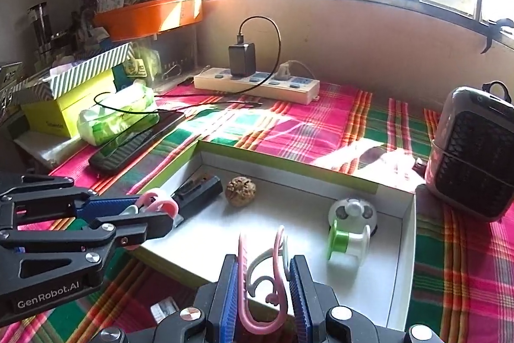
the walnut at [241, 189] measured width (m)	0.029
the walnut at [241, 189] depth estimate (m)	0.250
